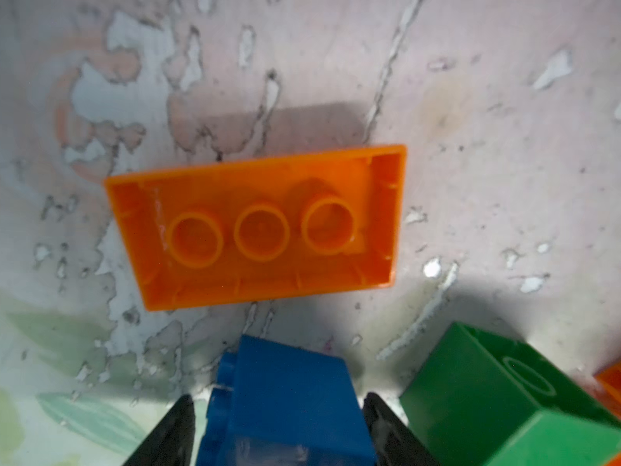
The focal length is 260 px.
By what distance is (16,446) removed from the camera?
8.3 cm

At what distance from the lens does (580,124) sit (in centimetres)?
7.6

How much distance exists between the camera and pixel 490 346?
0.090m

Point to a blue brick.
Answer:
(293, 416)

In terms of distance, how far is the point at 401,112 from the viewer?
6.8 centimetres

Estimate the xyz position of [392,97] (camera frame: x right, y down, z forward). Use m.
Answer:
(0.018, -0.029, 0.066)

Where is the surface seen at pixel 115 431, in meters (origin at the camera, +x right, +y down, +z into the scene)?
(-0.075, 0.071, 0.087)

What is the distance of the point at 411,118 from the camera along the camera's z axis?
68mm

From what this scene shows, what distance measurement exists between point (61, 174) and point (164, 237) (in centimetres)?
2.9

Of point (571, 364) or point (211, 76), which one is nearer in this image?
point (211, 76)

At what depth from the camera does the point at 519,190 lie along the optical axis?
0.261ft

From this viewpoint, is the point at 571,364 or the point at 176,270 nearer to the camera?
the point at 176,270

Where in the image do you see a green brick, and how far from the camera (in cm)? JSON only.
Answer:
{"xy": [498, 388], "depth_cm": 7.3}

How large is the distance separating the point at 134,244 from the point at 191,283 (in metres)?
0.017

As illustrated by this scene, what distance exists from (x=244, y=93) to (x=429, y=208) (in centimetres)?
5.6

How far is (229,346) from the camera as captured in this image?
8.0cm

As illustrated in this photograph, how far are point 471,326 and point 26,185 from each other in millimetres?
136

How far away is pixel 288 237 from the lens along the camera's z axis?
62 mm

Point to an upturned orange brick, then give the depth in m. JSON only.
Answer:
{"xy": [257, 225], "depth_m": 0.065}
